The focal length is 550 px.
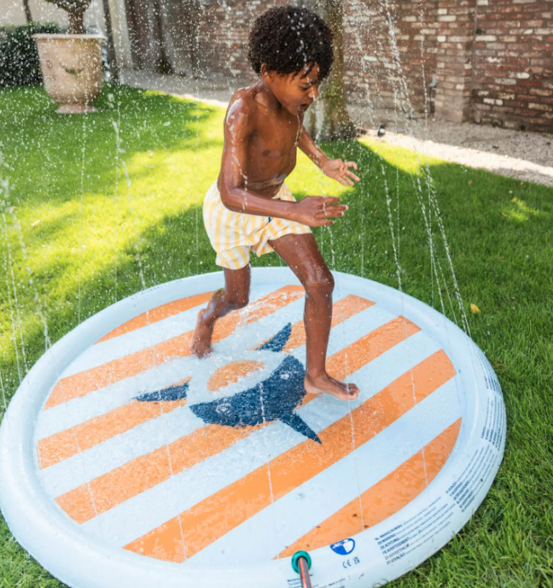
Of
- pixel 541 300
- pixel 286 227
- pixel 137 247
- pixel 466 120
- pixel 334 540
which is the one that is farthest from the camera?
pixel 466 120

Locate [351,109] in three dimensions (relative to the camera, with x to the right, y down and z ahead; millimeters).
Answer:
(1194, -2953, 8727)

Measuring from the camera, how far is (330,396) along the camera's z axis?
2.43m

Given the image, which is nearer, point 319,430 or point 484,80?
point 319,430

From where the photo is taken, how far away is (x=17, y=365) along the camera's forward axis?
280 centimetres

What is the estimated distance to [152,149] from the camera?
6.70 metres

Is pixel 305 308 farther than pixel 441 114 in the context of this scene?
No

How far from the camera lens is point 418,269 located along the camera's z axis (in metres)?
3.58

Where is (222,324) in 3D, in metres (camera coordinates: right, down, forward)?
(-0.29, 0.17, 3.00)

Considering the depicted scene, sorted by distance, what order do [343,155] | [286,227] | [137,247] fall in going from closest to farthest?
1. [286,227]
2. [137,247]
3. [343,155]

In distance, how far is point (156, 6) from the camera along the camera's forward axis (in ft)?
43.2

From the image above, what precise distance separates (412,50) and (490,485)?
7.24m

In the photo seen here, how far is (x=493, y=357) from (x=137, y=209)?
3339 mm

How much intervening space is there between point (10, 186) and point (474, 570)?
5.54 metres

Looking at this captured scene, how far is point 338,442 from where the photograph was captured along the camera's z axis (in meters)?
2.15

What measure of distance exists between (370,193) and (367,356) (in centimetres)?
254

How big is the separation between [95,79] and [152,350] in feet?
24.9

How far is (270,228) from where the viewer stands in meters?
2.14

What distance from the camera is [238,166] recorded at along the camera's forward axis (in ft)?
6.37

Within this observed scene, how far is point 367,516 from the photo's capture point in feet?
6.03

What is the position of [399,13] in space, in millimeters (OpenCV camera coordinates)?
(1747, -3975, 7750)

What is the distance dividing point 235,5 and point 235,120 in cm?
1056

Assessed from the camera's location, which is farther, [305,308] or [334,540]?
[305,308]
